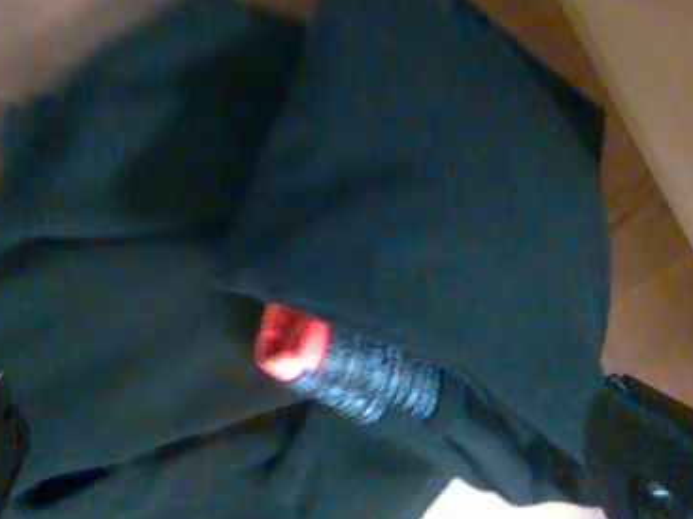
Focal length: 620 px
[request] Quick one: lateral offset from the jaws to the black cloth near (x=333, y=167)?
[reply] right by 1.0 centimeters
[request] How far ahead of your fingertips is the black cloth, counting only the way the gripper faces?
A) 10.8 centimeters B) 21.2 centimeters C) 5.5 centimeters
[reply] A)
